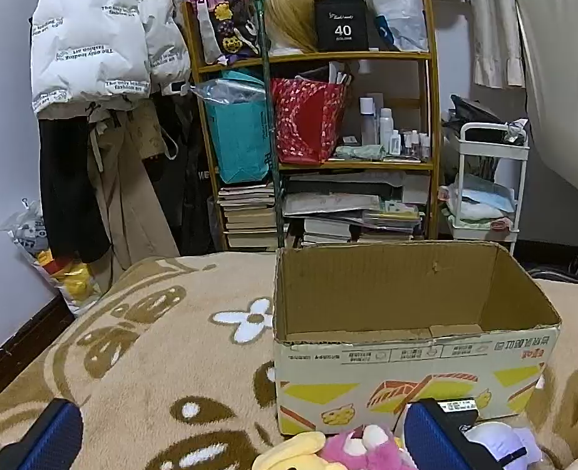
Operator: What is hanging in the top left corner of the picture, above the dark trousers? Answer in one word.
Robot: Jacket
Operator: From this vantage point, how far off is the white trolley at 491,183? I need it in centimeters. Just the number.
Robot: 106.8
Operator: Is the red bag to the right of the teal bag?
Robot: Yes, the red bag is just to the right of the teal one.
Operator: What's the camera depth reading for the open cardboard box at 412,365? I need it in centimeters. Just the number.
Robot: 26.4
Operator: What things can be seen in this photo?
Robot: There is an open cardboard box, some soft toys, a patterned blanket, hanging clothes, a shelf unit with bags, bottles and stacks of books and papers, a white cart, and two dark gripper tips.
